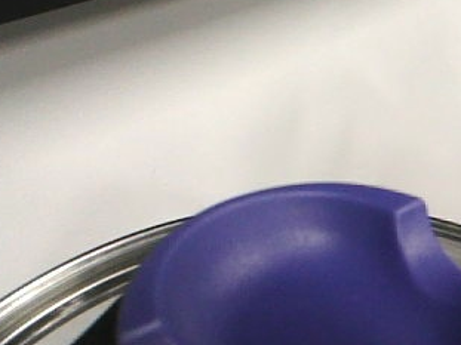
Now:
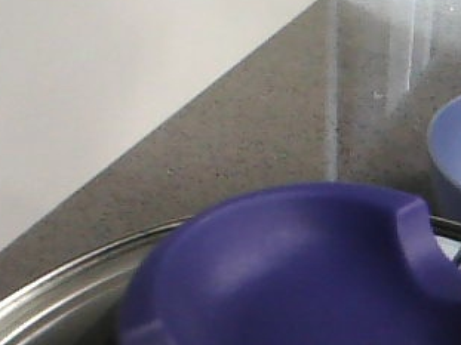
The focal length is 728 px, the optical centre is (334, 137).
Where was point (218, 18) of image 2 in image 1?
out of view
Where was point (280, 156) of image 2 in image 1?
out of view
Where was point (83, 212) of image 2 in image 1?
hidden
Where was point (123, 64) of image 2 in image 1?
out of view
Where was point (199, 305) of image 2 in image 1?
on the gripper
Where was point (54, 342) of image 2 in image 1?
on the gripper
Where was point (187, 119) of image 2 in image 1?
out of view
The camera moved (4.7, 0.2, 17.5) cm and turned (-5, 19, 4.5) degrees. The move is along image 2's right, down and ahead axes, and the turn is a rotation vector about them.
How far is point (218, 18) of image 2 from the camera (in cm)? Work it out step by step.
Match in image 1: out of view, so can't triangulate
Depth by eye: about 57.7 cm
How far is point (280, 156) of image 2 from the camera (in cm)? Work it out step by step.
Match in image 1: out of view, so can't triangulate
Depth by eye: about 50.0 cm
